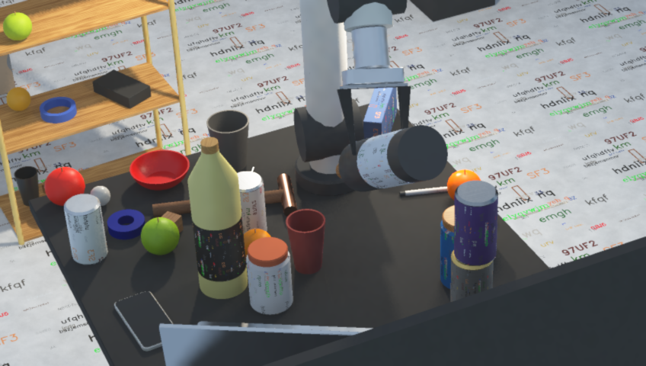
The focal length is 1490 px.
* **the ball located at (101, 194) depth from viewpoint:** 2.92m
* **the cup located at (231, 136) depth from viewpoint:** 2.95m
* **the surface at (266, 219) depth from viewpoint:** 2.83m
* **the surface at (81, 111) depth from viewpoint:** 4.15m
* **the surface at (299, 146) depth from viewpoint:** 2.95m
